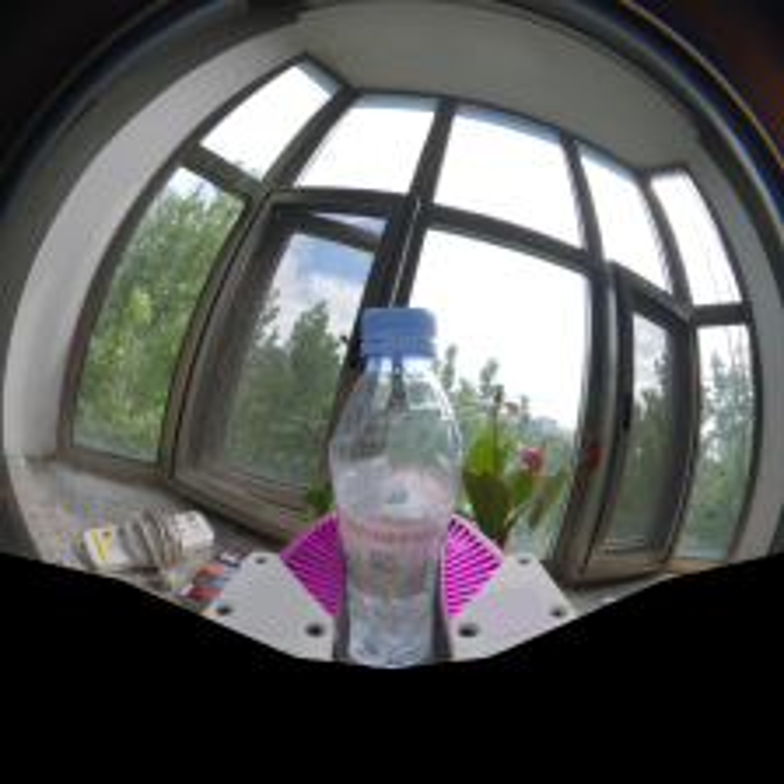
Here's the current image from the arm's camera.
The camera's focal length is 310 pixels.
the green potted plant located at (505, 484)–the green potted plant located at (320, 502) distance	0.287 m.
